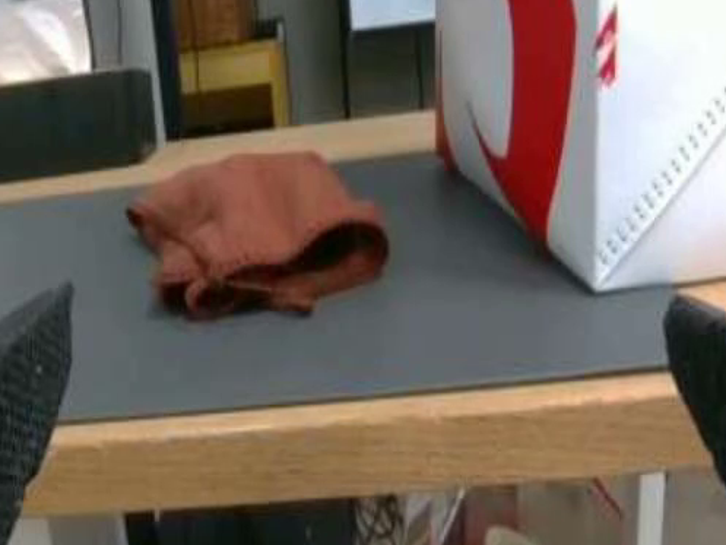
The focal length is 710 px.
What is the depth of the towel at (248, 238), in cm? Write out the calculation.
True size ≈ 10.6 cm
Edge pixels: (153, 271), (365, 200)
Size in the image = √((365 - 153)² + (271 - 200)²) = 224 px
Distance = focal length · true size / size in the image = 710 · 10.6 / 224 = 33.6 cm
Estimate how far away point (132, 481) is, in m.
0.25
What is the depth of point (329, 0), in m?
2.73
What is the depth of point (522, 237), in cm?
38.1
